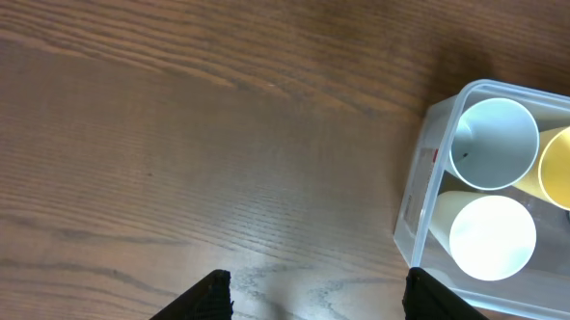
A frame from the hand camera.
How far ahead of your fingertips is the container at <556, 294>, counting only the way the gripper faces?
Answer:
7.9 inches
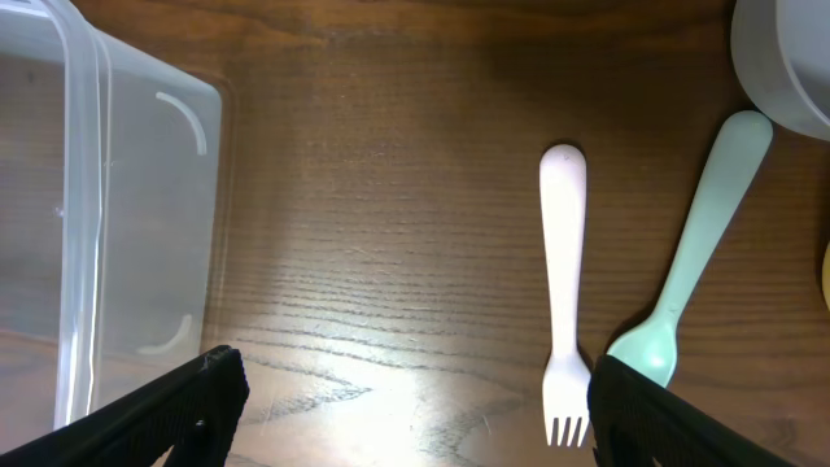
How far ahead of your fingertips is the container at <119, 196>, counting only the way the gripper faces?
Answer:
4.6 inches
